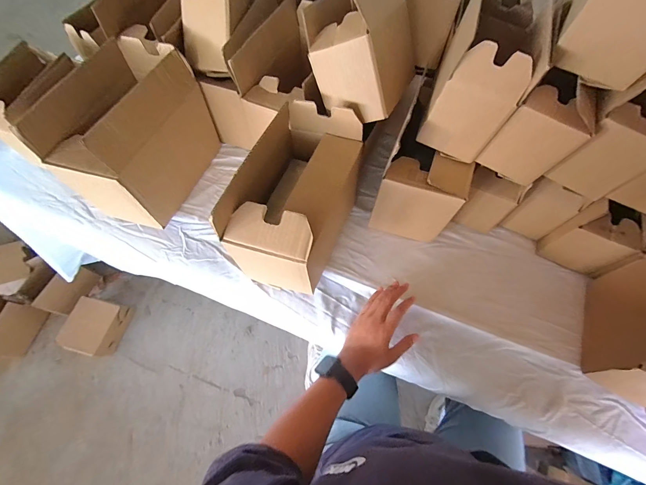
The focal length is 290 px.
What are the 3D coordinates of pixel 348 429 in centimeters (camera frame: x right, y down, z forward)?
(4.7, 34.0, 53.6)

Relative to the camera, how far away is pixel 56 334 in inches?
43.07

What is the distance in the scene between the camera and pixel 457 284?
0.559 metres

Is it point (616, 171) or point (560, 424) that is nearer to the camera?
point (616, 171)

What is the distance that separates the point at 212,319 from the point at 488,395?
0.947 metres

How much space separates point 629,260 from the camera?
0.483 m

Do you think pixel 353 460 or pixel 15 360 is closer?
pixel 353 460

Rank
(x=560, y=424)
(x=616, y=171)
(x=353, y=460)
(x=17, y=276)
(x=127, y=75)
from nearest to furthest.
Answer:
(x=353, y=460), (x=616, y=171), (x=560, y=424), (x=127, y=75), (x=17, y=276)

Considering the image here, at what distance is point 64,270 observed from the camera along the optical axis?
978 mm

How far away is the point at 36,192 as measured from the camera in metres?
0.629

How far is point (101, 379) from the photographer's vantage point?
3.457 ft

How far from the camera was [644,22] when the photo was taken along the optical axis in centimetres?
29.0

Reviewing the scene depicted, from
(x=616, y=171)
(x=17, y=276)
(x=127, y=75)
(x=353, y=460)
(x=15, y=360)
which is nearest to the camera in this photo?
(x=353, y=460)

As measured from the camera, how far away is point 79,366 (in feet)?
3.507

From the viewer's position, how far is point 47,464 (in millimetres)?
935

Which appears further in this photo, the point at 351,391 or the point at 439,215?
the point at 439,215

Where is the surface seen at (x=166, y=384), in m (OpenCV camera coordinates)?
(-0.554, 0.502, 1.047)

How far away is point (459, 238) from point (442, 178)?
19.5cm

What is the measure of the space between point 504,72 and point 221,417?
3.845ft

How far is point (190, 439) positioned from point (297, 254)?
948 millimetres

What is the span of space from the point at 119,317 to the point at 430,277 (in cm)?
108.9

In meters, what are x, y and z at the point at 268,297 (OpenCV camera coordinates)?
(-0.102, 0.104, 0.556)

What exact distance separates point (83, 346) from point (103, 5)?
3.429 feet
